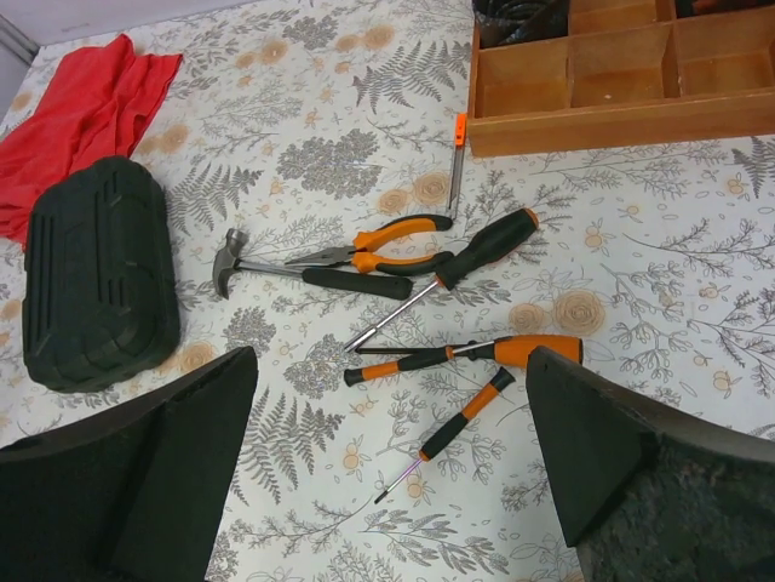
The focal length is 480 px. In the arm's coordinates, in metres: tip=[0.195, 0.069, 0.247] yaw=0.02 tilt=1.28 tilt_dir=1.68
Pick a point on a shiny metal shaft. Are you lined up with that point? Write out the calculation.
Shiny metal shaft: at (409, 302)
Spot straight below the gripper: (486, 435)
Offset right in the image ≈ -0.058 m
Offset up in the image ≈ 0.114 m
Image right, in the arm's axes = (cos(yaw), sin(yaw)) = (cos(0.02), sin(0.02)) = (1.000, 0.020)
Image up, in the arm's axes = (-sin(yaw), cos(yaw)) = (-0.020, 1.000)
Move = offset right × image right + offset up × image up = -0.058 × (1.000, 0.020) + 0.114 × (-0.020, 1.000) = (-0.060, 0.113) m
New position = tip + move = (0.195, 0.069) + (-0.060, 0.113) = (0.135, 0.182) m
Distance to move = √((-0.060)² + 0.113²) = 0.128 m
Lined up (within 0.02 m)? 0.128 ≥ 0.02, so no
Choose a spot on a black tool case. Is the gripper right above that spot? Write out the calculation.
Black tool case: at (101, 315)
Spot straight below the gripper: (486, 435)
Offset right in the image ≈ -0.336 m
Offset up in the image ≈ 0.110 m
Image right, in the arm's axes = (cos(yaw), sin(yaw)) = (cos(0.02), sin(0.02)) = (1.000, 0.020)
Image up, in the arm's axes = (-sin(yaw), cos(yaw)) = (-0.020, 1.000)
Move = offset right × image right + offset up × image up = -0.336 × (1.000, 0.020) + 0.110 × (-0.020, 1.000) = (-0.338, 0.103) m
New position = tip + move = (0.195, 0.069) + (-0.338, 0.103) = (-0.143, 0.172) m
Distance to move = √((-0.338)² + 0.103²) = 0.353 m
Lined up (within 0.02 m)? 0.353 ≥ 0.02, so no
